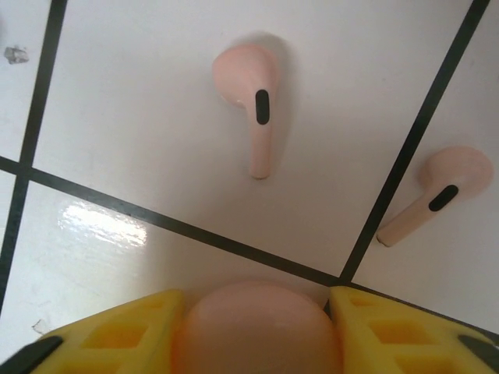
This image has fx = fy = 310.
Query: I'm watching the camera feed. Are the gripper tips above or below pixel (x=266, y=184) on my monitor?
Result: below
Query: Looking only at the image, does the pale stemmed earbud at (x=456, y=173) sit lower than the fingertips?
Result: no
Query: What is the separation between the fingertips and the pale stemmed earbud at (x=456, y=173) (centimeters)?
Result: 6.6cm
